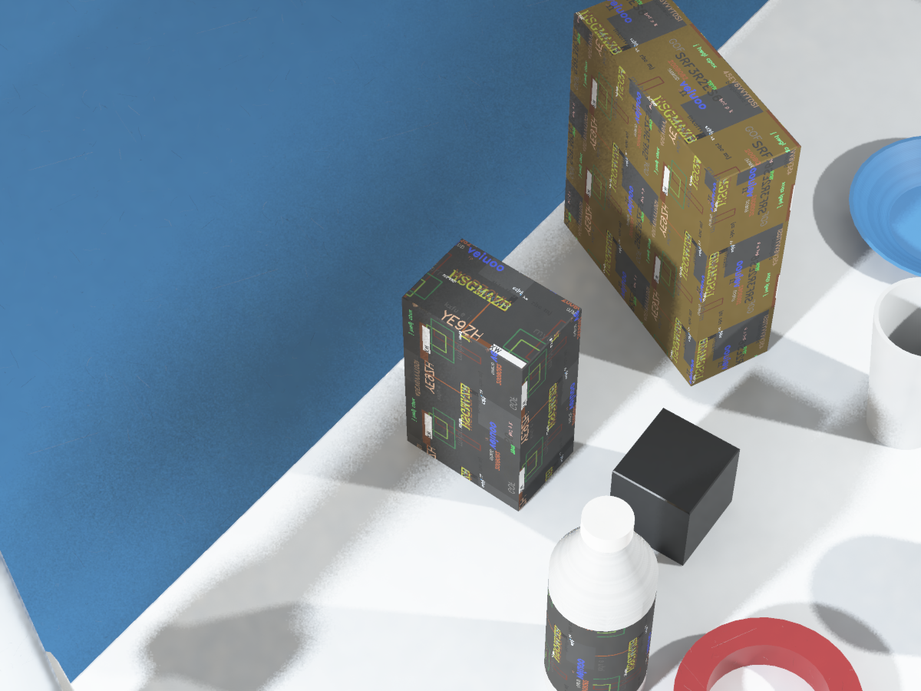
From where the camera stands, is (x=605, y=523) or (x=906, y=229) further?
(x=906, y=229)

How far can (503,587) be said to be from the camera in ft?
4.795

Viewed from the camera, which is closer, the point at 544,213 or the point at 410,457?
the point at 410,457

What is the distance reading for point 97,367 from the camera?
7.935 feet

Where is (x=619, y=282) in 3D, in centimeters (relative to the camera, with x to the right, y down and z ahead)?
(11.2, -4.4, 160.0)

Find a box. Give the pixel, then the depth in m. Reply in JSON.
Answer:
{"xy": [676, 484], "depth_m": 1.437}

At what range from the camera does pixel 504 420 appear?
143.0 cm

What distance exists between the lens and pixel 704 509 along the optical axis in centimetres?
144.8

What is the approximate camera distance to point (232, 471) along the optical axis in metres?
2.336

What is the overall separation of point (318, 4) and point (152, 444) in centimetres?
66.8

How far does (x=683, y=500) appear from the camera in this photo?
1429mm

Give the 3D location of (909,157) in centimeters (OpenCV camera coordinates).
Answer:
(32.8, -13.7, 166.8)

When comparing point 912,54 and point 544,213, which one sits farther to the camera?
point 544,213

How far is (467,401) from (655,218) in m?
0.180

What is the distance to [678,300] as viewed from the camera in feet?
4.987

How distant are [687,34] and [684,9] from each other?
1.297 meters

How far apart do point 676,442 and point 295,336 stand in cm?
103.8

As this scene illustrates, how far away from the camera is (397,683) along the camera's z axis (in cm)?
141.9
